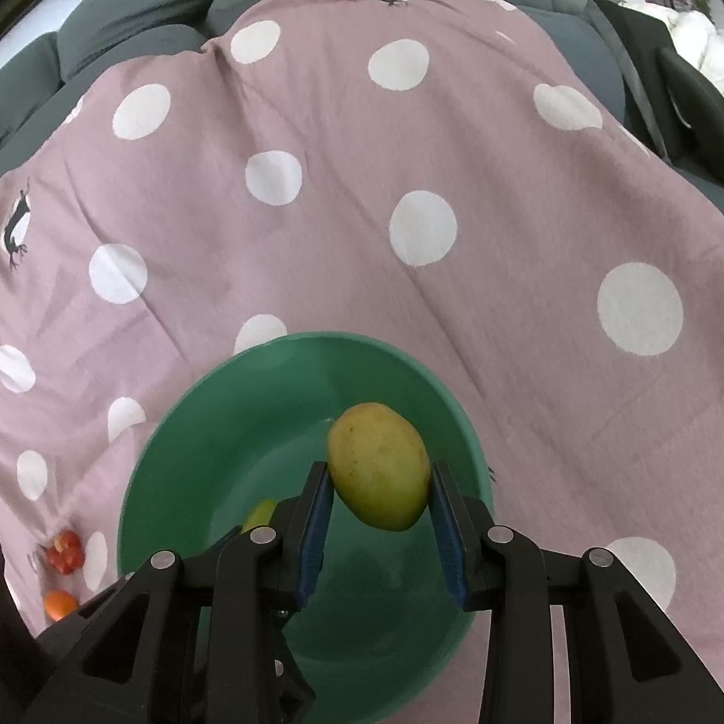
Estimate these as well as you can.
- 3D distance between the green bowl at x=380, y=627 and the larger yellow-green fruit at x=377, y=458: 12 centimeters.
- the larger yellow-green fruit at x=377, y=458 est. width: 3 centimeters.
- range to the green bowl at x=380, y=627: 15 centimeters.
